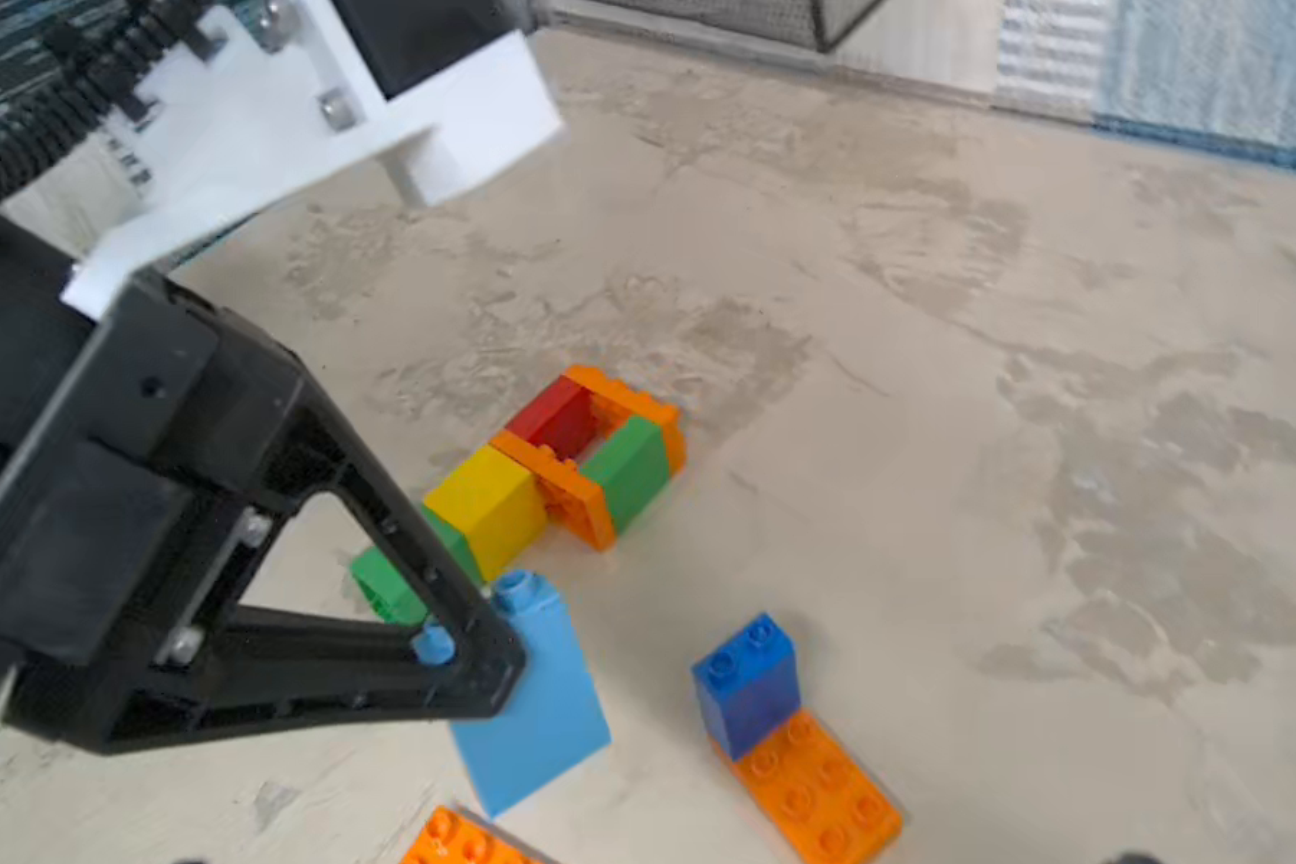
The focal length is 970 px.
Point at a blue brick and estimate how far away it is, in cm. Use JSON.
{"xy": [745, 682], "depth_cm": 31.6}
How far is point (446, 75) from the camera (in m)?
0.186
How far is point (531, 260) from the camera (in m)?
0.590
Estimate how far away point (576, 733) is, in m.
0.229
